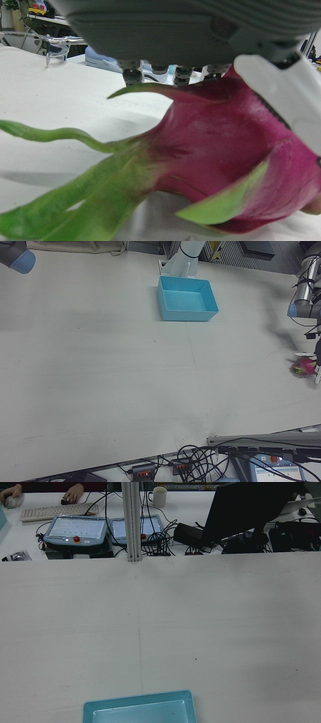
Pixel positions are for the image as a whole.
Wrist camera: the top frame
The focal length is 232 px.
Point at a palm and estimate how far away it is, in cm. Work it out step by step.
Pixel: (200, 30)
Endpoints: (76, 33), (310, 33)
Size in pixels = 310 - 76 = 234 px
Physical size ~ 7.9 cm
Distance from the camera = focal length * physical size / size in pixels = 232 * 7.9 / 234 = 7.8 cm
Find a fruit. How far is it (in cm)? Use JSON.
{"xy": [226, 170], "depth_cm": 12.5}
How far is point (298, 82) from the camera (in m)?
0.076
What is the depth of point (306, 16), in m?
0.064
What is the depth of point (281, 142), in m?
0.122
